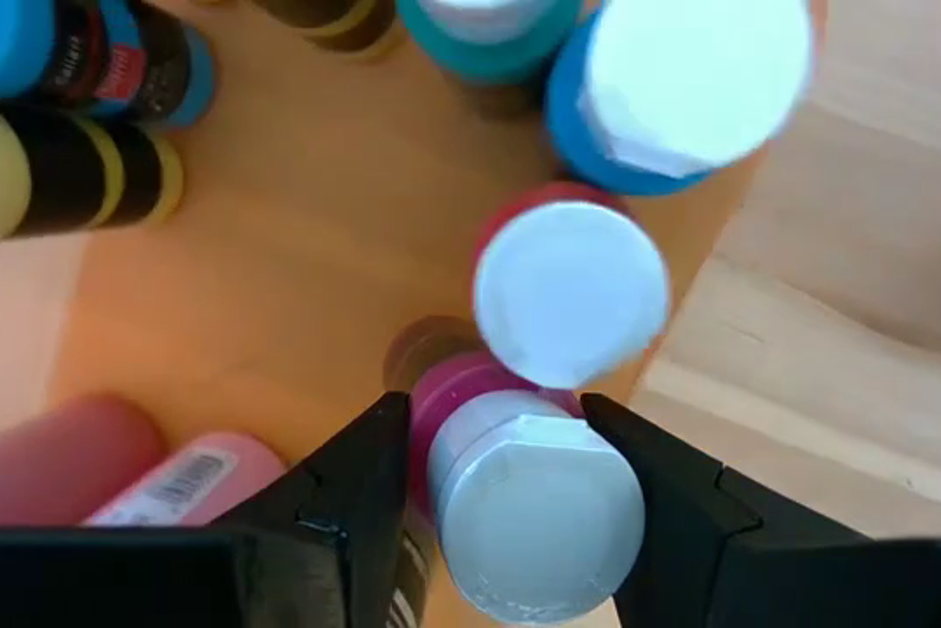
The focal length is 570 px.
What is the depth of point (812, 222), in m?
0.163
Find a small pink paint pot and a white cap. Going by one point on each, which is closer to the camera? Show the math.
Small pink paint pot: pixel (471, 375), depth ≈ 9.7 cm
White cap: pixel (699, 63), depth ≈ 6.8 cm
Compare the depths: 6.8 < 9.7
Closer: white cap
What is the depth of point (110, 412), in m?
0.196
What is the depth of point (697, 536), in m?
0.063
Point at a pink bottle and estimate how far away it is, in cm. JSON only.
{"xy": [44, 471], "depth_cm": 16.4}
